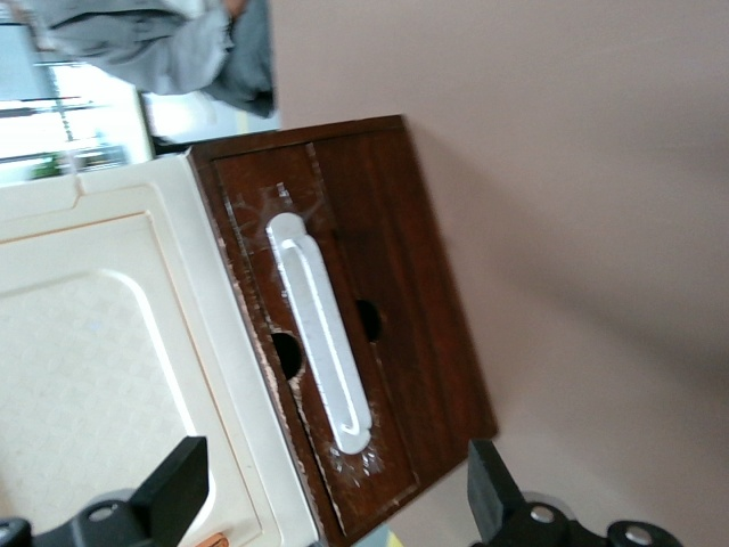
Moving straight along its axis, the tool tip reaches the level of the handle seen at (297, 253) after 20 centimetres.
To grasp the handle, the jaws have to slide left.
